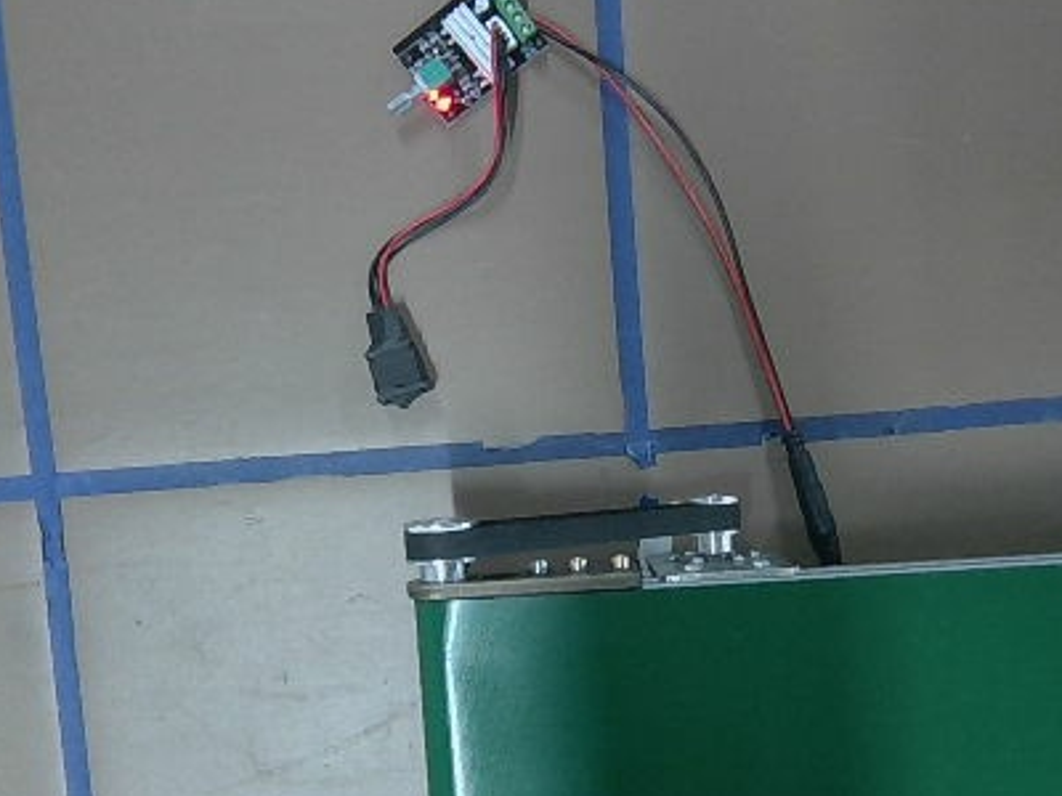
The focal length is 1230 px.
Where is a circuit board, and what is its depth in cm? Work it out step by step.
Location: (444, 51)
Opposite edges: (405, 100), (523, 5)
Apparent size = sqrt((523 - 405)^2 + (100 - 5)^2) = 151 px
Real size: about 5.8 cm
Depth = focal length * real size / apparent size = 1230 * 5.8 / 151 = 47.2 cm
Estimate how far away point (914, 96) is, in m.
0.482
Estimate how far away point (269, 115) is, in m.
0.482
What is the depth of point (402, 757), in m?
0.508
